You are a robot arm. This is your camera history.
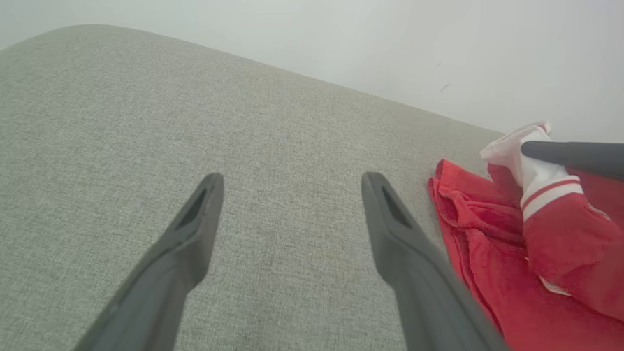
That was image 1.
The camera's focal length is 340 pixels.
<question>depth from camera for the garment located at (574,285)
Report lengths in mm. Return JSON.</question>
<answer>{"value_mm": 227}</answer>
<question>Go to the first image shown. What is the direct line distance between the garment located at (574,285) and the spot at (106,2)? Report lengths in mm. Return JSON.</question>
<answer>{"value_mm": 724}</answer>
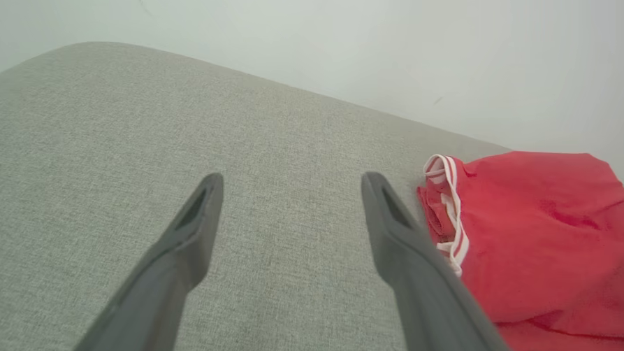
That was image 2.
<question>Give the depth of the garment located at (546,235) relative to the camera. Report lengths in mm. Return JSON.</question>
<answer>{"value_mm": 269}</answer>
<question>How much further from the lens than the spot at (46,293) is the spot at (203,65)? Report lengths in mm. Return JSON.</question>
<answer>{"value_mm": 295}</answer>
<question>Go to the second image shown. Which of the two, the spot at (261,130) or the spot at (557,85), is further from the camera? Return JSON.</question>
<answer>{"value": "spot at (557,85)"}</answer>
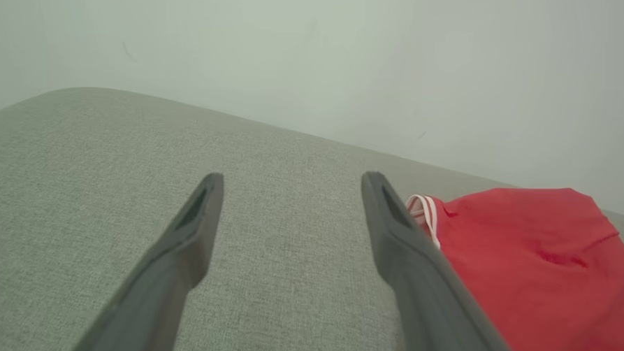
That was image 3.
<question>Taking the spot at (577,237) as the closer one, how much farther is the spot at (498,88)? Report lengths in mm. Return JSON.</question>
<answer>{"value_mm": 364}</answer>
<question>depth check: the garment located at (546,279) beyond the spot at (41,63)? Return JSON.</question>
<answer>{"value": false}</answer>
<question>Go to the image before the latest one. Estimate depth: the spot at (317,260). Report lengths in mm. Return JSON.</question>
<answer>{"value_mm": 236}</answer>
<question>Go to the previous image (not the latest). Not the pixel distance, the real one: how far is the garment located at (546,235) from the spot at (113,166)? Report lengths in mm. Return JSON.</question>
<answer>{"value_mm": 337}</answer>
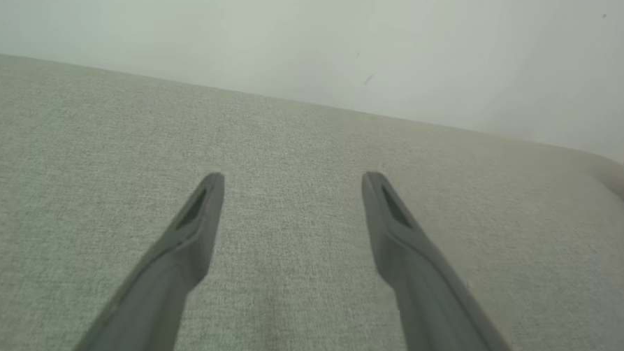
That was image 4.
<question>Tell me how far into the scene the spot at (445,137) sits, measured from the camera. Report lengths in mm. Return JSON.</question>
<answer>{"value_mm": 408}</answer>
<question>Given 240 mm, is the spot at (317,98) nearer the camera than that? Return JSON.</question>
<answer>{"value": false}</answer>
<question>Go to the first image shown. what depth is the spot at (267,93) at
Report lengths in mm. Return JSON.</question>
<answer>{"value_mm": 373}</answer>
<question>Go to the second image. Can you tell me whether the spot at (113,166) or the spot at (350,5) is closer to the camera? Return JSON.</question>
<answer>{"value": "spot at (113,166)"}</answer>
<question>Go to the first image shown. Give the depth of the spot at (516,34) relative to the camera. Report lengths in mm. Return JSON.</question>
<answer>{"value_mm": 600}</answer>
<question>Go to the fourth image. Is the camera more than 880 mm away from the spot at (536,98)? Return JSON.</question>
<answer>{"value": false}</answer>
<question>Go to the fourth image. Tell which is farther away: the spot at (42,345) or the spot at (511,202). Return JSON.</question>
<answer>{"value": "spot at (511,202)"}</answer>
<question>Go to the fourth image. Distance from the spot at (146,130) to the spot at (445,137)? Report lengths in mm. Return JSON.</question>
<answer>{"value_mm": 324}</answer>
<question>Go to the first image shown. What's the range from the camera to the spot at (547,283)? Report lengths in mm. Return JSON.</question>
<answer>{"value_mm": 237}</answer>
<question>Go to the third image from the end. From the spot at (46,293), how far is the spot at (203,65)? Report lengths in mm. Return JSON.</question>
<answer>{"value_mm": 370}</answer>
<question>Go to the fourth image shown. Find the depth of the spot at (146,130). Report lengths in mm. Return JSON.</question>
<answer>{"value_mm": 242}</answer>
